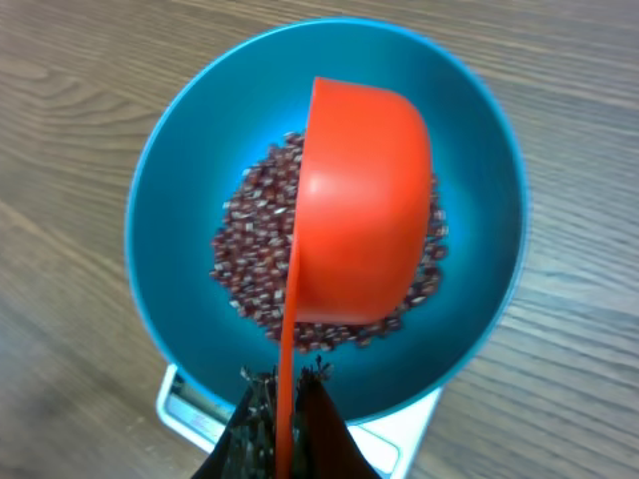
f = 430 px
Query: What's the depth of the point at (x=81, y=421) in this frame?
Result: About 30.3 centimetres.
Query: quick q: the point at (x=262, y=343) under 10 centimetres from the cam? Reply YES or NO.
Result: NO.
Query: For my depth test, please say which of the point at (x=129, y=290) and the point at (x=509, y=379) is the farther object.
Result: The point at (x=129, y=290).
